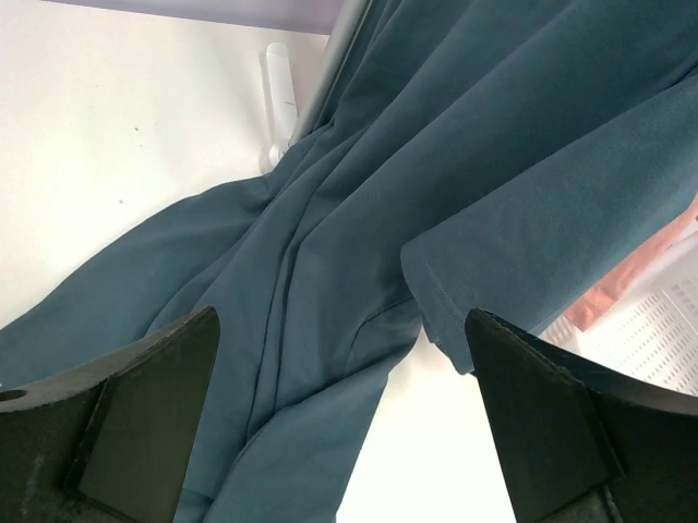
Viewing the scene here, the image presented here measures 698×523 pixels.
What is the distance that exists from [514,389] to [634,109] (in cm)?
15.1

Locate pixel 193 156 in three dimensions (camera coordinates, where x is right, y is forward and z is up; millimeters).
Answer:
(-168, 452, 117)

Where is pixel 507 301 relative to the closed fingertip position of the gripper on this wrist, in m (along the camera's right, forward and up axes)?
(0.084, 0.074, 0.000)

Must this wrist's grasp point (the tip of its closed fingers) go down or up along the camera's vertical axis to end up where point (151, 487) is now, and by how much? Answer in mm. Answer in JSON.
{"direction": "down", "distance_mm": 32}

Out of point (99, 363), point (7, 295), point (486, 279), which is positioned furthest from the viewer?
point (7, 295)

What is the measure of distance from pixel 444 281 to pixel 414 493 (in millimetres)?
225

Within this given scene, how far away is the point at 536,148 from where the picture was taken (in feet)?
0.767

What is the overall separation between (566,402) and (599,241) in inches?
5.42

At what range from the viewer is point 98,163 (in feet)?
1.358

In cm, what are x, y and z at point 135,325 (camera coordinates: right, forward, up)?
(-17.5, 34.4, -4.9)

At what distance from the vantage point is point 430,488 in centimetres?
37.5

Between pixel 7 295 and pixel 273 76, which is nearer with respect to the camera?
pixel 7 295

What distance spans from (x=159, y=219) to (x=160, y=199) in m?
0.029

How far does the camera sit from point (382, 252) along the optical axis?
32.4cm

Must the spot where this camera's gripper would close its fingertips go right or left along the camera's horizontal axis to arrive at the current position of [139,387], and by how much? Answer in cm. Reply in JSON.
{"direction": "left", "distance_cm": 4.4}

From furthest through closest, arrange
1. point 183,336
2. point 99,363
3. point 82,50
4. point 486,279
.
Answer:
point 82,50, point 486,279, point 183,336, point 99,363

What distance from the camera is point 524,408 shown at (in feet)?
0.343

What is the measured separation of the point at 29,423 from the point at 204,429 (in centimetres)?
29.5

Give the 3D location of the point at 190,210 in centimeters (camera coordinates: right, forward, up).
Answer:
(-15.5, 41.0, 5.3)

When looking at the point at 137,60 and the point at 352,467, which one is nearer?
the point at 352,467

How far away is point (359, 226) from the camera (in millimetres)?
321

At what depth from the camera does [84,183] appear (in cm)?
40.0

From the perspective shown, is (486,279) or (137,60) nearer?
(486,279)

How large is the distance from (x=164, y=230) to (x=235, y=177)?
0.102 meters

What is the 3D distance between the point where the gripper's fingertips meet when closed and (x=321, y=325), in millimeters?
198

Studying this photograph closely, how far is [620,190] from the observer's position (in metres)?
0.184

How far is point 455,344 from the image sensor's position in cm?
24.4
